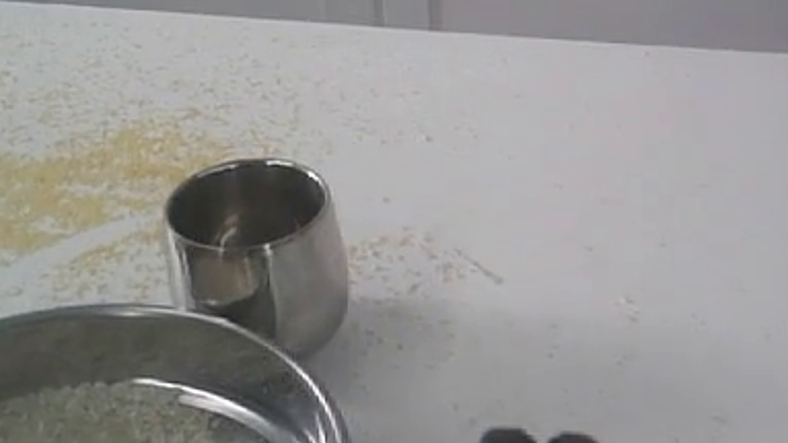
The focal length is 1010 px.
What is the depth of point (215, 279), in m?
0.41
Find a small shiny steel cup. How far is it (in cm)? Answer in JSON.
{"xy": [258, 256], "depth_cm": 41.6}
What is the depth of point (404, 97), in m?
0.66
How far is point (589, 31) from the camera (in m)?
1.05
